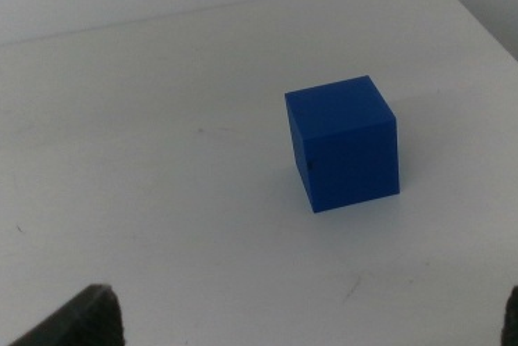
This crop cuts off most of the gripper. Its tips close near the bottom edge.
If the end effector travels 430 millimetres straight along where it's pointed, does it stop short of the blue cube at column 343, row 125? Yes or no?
No.

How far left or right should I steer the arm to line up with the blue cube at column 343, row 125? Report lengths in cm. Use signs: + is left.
-2.7

